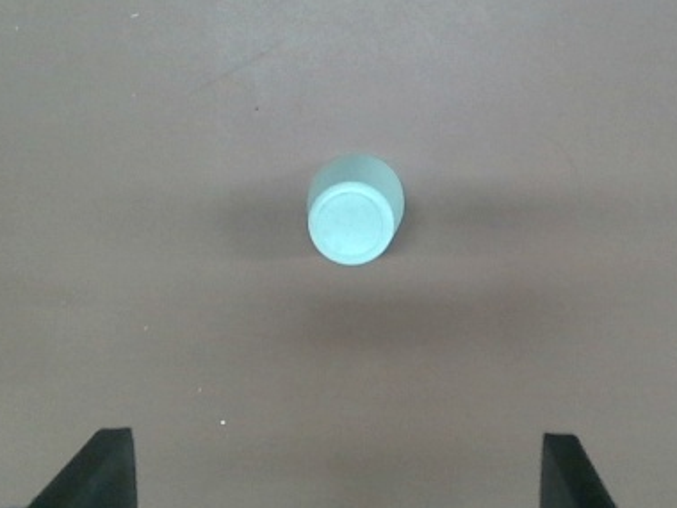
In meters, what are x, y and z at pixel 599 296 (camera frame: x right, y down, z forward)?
(0.208, 0.034, 0.538)

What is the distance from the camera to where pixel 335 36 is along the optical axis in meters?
0.503

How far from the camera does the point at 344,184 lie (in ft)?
1.462

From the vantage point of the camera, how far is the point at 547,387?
55.9 centimetres

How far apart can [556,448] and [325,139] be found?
0.395m

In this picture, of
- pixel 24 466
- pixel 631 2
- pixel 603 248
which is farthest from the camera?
pixel 24 466

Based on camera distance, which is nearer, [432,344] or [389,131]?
[389,131]

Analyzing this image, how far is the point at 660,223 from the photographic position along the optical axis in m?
0.520

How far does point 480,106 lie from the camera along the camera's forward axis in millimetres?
508

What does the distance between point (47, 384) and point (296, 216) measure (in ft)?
0.815

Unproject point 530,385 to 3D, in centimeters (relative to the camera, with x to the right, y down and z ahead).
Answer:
(15.6, 10.7, 56.0)

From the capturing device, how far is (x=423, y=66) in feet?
1.654

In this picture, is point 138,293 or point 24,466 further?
point 24,466

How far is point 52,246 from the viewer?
558 mm

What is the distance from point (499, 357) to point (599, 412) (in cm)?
9.7

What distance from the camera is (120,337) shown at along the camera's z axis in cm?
57.3

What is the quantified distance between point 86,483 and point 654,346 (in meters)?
0.511
